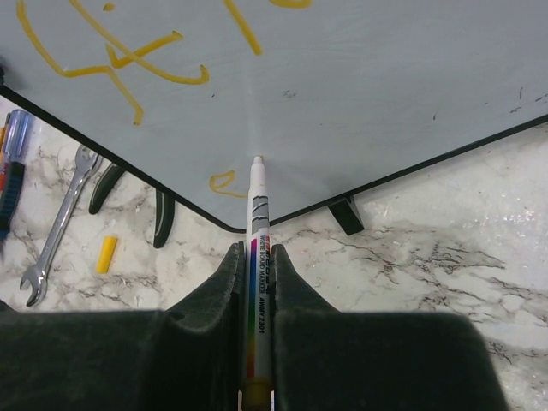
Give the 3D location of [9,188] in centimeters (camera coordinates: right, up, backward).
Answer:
(-37.6, 2.7, -46.6)

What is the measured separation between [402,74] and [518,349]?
166mm

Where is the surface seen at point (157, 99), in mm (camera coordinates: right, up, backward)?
(-55, 50, -155)

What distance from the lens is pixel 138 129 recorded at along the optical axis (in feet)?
0.553

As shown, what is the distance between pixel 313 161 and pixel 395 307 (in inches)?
4.41

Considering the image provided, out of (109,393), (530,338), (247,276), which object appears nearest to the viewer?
(109,393)

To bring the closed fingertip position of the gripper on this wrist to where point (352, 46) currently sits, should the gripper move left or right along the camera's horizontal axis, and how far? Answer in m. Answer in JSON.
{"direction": "right", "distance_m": 0.038}

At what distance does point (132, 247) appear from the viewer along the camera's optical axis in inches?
13.76

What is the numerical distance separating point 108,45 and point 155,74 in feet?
0.066

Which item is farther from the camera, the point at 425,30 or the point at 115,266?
the point at 115,266

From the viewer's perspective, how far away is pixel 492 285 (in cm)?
19.8

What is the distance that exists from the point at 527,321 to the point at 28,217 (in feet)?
1.828

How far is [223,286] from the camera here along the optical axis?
98 mm

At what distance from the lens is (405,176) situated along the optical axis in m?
0.231

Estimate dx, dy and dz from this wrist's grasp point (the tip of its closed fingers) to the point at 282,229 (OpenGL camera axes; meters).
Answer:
(0.010, 0.003, -0.121)

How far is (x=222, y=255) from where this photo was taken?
0.966ft

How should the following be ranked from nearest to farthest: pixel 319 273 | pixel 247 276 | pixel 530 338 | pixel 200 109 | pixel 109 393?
pixel 109 393 → pixel 247 276 → pixel 200 109 → pixel 530 338 → pixel 319 273

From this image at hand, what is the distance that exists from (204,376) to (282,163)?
151mm

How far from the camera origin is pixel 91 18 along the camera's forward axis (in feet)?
0.408

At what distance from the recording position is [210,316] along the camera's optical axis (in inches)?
2.96

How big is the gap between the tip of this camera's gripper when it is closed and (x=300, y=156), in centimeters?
6.9

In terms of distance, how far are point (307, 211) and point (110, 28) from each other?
161 mm

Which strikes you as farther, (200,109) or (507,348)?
(507,348)

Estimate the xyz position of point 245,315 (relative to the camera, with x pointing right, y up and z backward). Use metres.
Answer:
(-0.010, -0.033, -0.104)

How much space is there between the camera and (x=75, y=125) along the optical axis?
6.36 inches

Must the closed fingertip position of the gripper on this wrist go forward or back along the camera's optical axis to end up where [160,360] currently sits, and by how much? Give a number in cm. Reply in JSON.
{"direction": "back", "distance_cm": 10.6}

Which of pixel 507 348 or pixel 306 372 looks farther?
pixel 507 348
